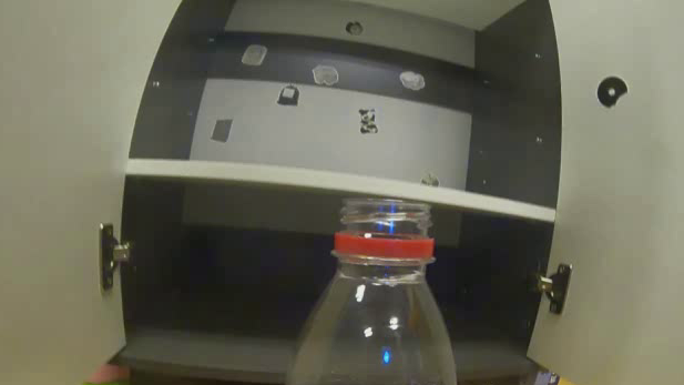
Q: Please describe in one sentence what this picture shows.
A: A clear plastic bottle with a red ring around its neck stands in front of an open cabinet with pale doors, a dark interior and several small patches or stickers on its surfaces.
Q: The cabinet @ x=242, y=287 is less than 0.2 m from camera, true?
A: No.
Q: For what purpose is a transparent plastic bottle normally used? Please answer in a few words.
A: Holding liquids
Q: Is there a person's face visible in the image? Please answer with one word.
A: No
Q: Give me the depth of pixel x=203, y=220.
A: 0.50 m.
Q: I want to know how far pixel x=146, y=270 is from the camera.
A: 0.35 m.
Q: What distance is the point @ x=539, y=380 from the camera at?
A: 0.39 m.
